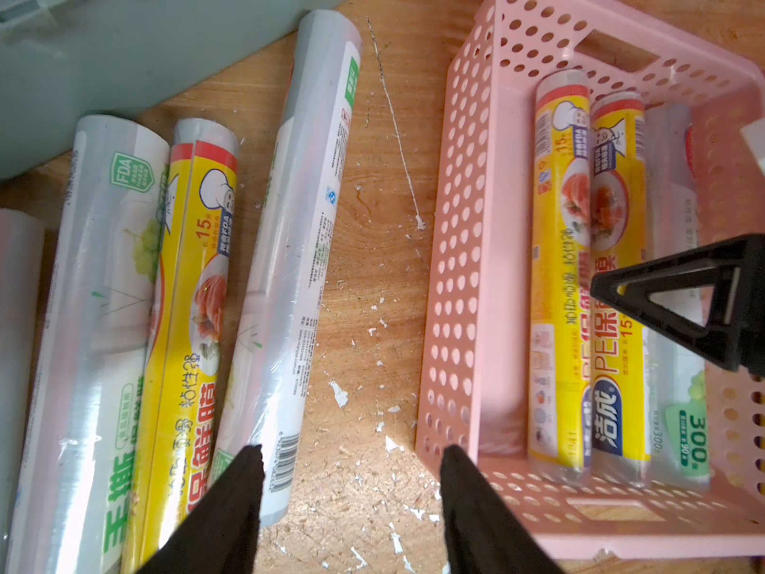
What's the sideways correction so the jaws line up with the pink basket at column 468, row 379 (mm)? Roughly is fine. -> I'd say 70 mm right.
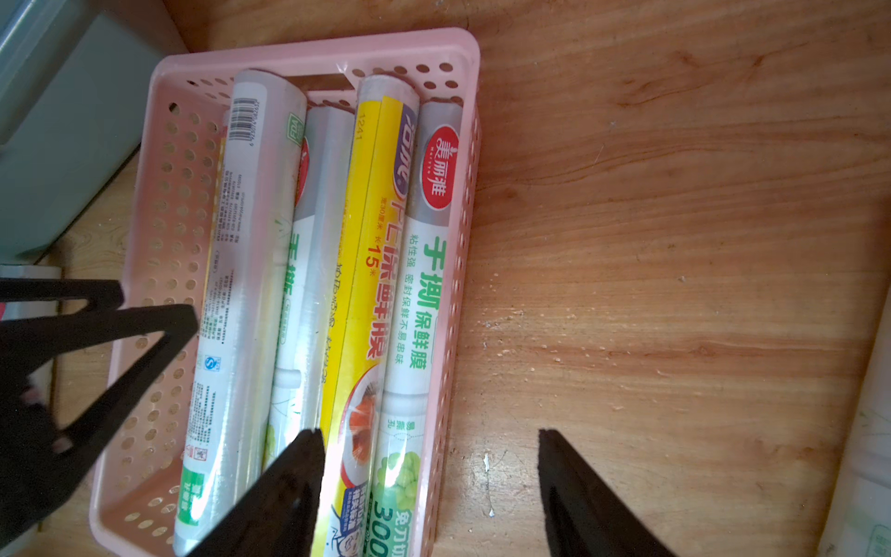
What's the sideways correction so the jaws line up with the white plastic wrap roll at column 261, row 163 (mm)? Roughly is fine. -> I'd say 121 mm left.
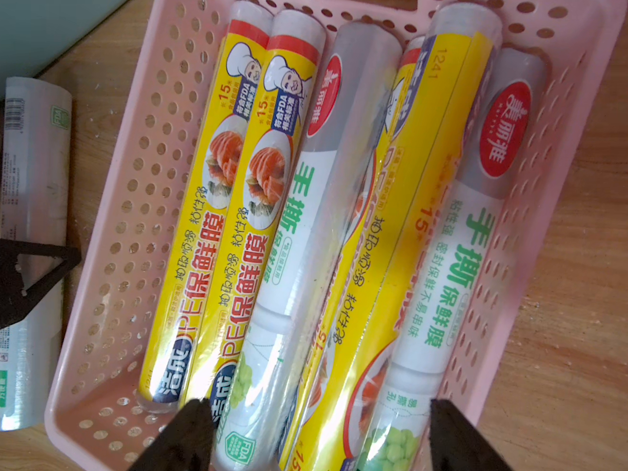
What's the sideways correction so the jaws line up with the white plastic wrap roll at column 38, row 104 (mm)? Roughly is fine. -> I'd say 282 mm left.
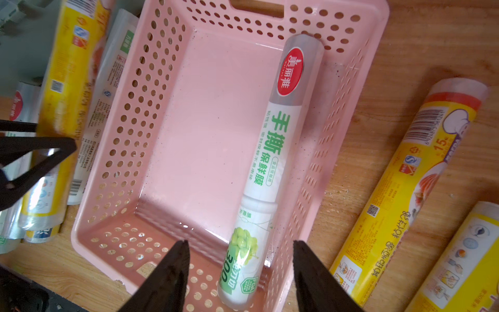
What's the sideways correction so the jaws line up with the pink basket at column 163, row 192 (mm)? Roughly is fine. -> I'd say 133 mm left.
